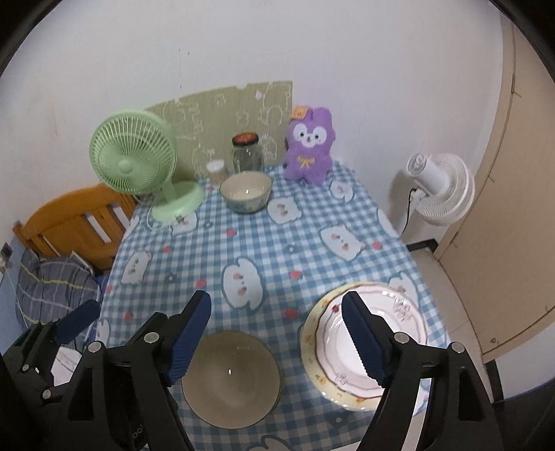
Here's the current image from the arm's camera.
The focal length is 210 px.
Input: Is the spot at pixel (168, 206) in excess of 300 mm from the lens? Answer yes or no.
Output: yes
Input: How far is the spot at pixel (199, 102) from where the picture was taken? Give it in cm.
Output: 47.1
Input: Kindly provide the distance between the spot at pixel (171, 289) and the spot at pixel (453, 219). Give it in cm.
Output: 84.8
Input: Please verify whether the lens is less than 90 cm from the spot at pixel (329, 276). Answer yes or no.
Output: yes
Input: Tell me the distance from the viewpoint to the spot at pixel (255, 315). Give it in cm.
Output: 34.8
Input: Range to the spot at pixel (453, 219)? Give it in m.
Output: 0.542
